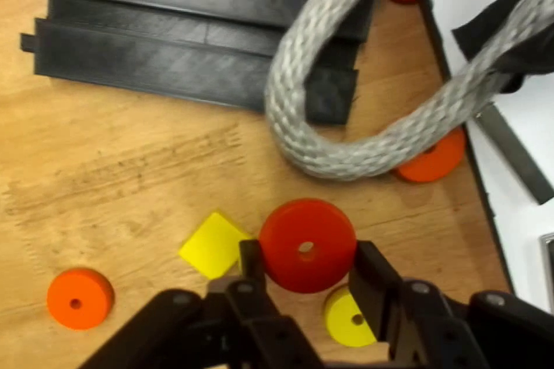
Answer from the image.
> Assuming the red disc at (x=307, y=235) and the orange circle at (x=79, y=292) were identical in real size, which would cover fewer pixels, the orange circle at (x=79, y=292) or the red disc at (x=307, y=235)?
the orange circle
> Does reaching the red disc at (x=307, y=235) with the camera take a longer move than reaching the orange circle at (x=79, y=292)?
no
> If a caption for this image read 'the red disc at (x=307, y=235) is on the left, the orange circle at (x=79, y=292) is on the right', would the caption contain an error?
yes
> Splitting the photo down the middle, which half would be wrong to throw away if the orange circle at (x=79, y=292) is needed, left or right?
left
